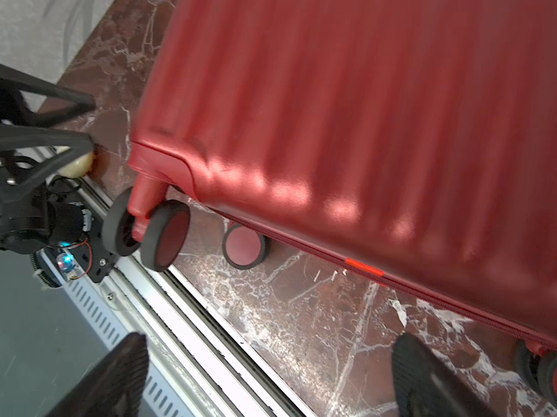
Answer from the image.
Looking at the gripper, is the wheel at (x=169, y=218) off to its left or its right?
Options: left | right
=> left
how far away is the wheel at (x=169, y=218) from the camera in this shot
Options: 0.234m | 0.107m
=> 0.234m
